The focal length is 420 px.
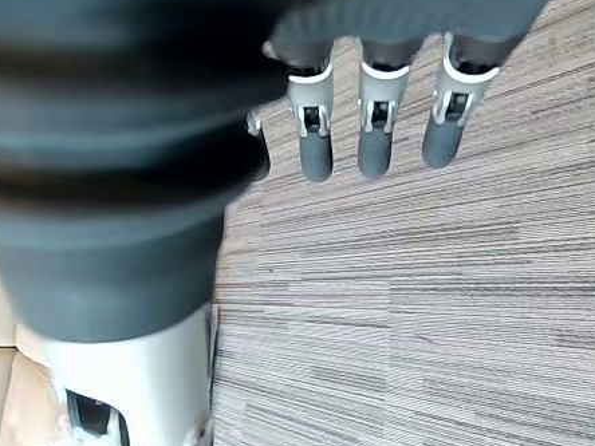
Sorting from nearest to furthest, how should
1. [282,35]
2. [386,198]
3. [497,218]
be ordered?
[282,35], [497,218], [386,198]

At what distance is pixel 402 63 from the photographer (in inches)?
5.24

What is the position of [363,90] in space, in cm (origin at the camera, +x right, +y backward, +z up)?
(2.3, -15.0, 4.5)

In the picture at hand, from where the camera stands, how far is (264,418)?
0.95 metres

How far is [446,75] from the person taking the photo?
0.15 meters

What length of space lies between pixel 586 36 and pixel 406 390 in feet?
1.95

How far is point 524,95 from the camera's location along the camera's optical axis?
667 mm

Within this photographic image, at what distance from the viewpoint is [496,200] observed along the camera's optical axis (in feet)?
2.17

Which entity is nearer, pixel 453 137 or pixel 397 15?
pixel 397 15

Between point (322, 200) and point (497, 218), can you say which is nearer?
point (497, 218)

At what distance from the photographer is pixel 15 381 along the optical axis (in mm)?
1262

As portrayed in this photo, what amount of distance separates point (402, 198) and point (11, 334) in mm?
1493

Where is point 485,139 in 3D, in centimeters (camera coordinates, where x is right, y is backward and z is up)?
(30.5, -69.9, 13.2)

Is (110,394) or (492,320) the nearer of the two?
(110,394)

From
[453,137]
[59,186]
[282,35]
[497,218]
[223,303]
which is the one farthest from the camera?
[223,303]

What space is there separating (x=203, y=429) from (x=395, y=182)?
764mm

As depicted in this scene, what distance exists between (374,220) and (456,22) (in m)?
0.76

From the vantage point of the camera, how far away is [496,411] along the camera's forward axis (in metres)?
0.59

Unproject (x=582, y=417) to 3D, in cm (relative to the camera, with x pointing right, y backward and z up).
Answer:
(36.2, -52.0, -24.7)

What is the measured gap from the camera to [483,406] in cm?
61.0

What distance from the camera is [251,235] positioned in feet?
3.69

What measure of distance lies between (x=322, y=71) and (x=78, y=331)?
9.8 centimetres
